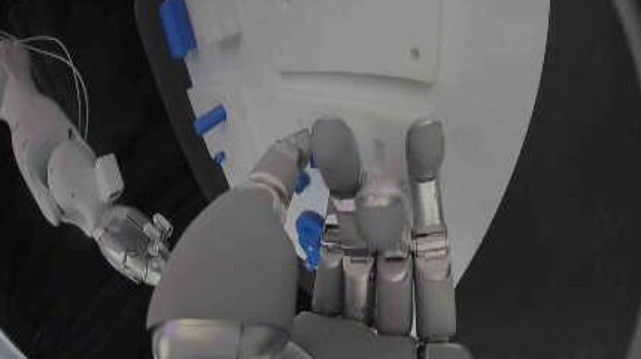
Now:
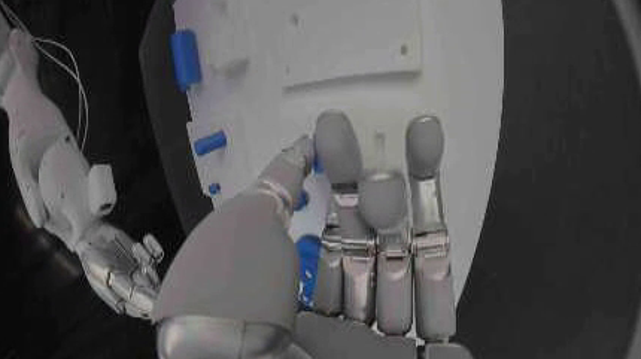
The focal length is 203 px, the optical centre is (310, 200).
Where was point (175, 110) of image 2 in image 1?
[175, 76]
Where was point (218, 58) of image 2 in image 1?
[209, 31]
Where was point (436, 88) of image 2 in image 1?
[450, 104]
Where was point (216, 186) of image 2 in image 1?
[222, 155]
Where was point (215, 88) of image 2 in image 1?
[211, 58]
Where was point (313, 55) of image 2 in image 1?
[309, 42]
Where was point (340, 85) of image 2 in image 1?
[340, 77]
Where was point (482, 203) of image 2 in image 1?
[482, 230]
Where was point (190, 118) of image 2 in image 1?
[190, 84]
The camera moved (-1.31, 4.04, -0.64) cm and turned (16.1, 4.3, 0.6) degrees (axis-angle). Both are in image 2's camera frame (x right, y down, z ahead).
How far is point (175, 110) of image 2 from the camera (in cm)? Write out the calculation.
In image 1: (175, 76)
Lens distortion: too large to triangulate
Estimated depth ≈ 33.7 cm
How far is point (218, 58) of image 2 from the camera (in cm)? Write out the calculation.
In image 1: (209, 31)
Lens distortion: too large to triangulate
Estimated depth ≈ 17.4 cm
